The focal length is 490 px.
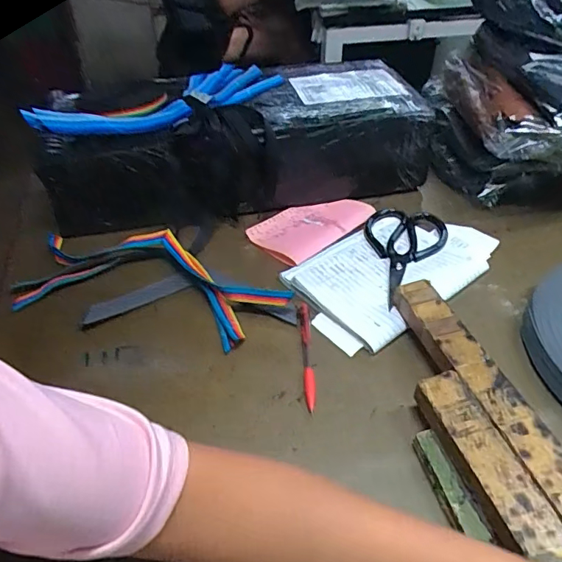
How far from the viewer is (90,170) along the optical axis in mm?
658

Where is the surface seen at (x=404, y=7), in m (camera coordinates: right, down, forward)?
(0.349, -0.770, 1.370)

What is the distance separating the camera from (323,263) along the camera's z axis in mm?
580

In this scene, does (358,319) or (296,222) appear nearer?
(358,319)

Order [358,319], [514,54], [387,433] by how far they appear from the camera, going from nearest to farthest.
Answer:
[387,433]
[358,319]
[514,54]

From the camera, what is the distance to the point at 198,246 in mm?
709

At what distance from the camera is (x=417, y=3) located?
1404mm

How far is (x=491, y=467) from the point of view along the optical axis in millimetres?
359

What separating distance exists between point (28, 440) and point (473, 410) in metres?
0.321

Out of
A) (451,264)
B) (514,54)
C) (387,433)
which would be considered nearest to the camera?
(387,433)

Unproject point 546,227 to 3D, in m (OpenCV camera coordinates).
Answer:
(0.367, -0.073, 0.671)

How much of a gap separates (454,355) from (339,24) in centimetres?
143.6

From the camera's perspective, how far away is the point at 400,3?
134.9cm

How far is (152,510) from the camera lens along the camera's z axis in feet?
0.884

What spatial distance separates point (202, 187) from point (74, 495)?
47.6 centimetres

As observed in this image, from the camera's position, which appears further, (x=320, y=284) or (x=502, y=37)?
(x=502, y=37)

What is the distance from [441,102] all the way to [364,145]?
178 mm

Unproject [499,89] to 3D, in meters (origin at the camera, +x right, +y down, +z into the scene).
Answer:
(0.285, -0.249, 0.631)

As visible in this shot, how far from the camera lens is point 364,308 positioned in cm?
52.7

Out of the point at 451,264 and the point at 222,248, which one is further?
the point at 222,248

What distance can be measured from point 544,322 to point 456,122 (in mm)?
384

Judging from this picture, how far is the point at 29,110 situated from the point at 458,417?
621 millimetres

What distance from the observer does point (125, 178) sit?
648 millimetres
